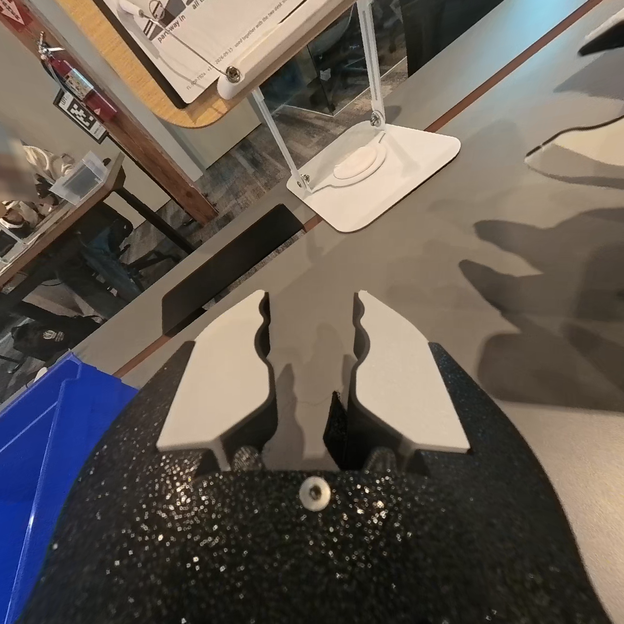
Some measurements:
Farther one, the surface at [248, 164] or the surface at [63, 222]? the surface at [248, 164]
Farther one, the surface at [167, 438] or the surface at [450, 182]? the surface at [450, 182]
Farther one, the surface at [259, 268] or the surface at [622, 541]? the surface at [259, 268]
